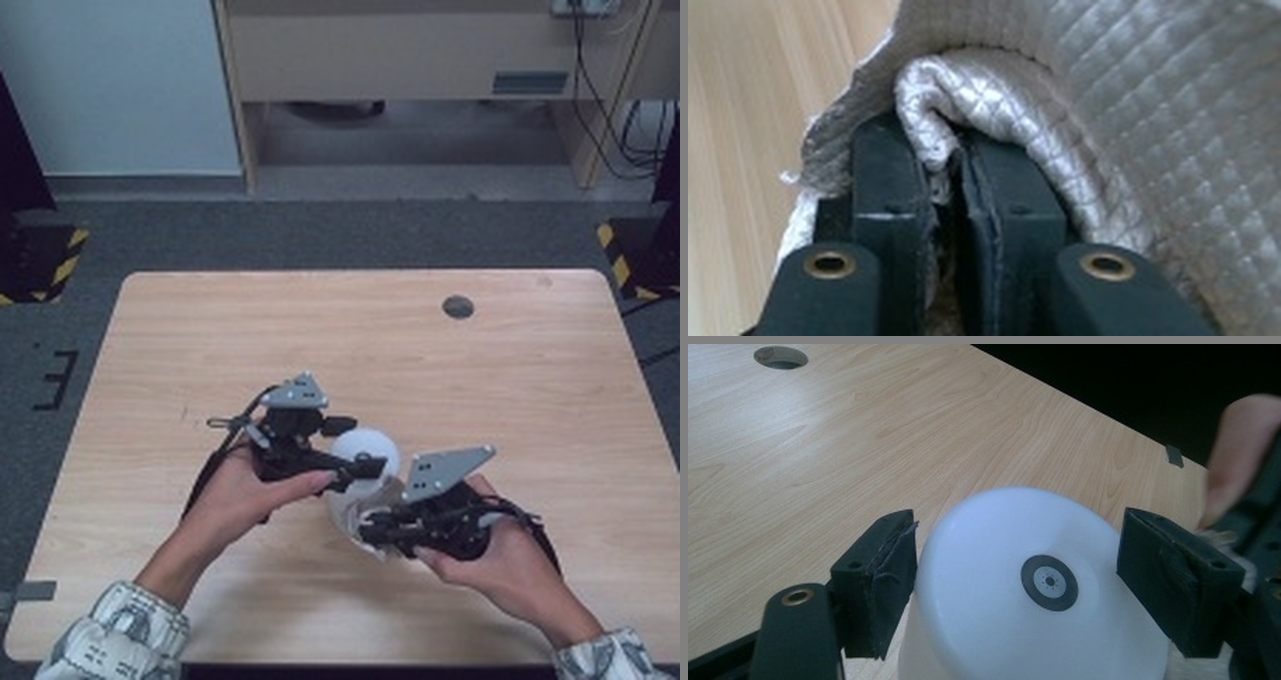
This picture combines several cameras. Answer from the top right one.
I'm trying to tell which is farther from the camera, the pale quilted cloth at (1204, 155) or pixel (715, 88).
pixel (715, 88)

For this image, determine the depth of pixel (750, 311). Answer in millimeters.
about 192 millimeters

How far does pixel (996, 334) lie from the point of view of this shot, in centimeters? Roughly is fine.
about 8 centimeters

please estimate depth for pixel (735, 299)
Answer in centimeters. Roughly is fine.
about 19 centimeters

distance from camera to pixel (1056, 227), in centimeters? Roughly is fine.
about 8 centimeters

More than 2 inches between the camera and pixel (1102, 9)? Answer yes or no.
yes

